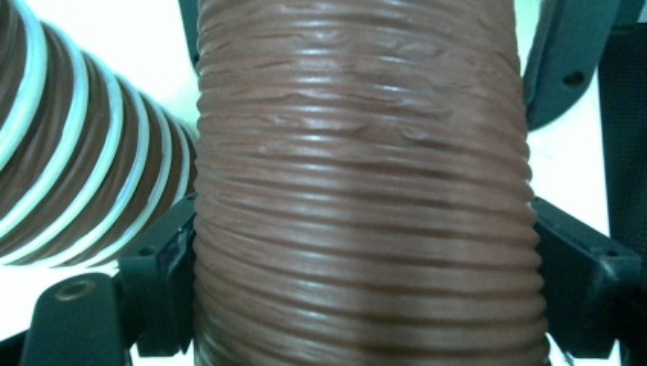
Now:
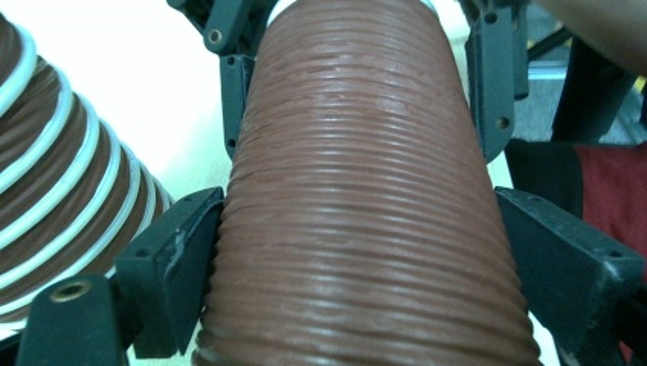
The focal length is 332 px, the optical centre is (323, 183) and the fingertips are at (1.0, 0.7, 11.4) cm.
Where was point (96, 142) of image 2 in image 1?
[45, 67]
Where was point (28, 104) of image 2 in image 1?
out of view
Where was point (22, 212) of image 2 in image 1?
out of view
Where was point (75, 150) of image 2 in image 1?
[16, 81]
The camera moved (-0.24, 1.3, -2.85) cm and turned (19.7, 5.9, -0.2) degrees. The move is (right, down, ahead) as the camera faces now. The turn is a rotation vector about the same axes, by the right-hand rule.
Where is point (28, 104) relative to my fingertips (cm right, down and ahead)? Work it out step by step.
Same point in image 1: out of view, so can't triangulate
Estimated depth ≈ 9.6 cm
Right of the camera = (x - centre x) × depth / focal length = (28 - 323) × 9.6 / 332 = -8.5 cm
Down from the camera = (y - centre y) × depth / focal length = (104 - 183) × 9.6 / 332 = -2.3 cm
Offset = (right, down, depth) - fingertips = (-8.5, -2.3, 9.6) - (1.0, 0.7, 11.4) = (-9.5, -3.0, -1.8) cm
Would the fingertips close on that exact spot? no
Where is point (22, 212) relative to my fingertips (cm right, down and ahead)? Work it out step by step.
Same point in image 1: out of view, so can't triangulate
Estimated depth ≈ 9.8 cm
Right of the camera = (x - centre x) × depth / focal length = (22 - 323) × 9.8 / 332 = -8.9 cm
Down from the camera = (y - centre y) × depth / focal length = (212 - 183) × 9.8 / 332 = 0.9 cm
Offset = (right, down, depth) - fingertips = (-8.9, 0.9, 9.8) - (1.0, 0.7, 11.4) = (-9.9, 0.2, -1.6) cm
Would the fingertips close on that exact spot? no
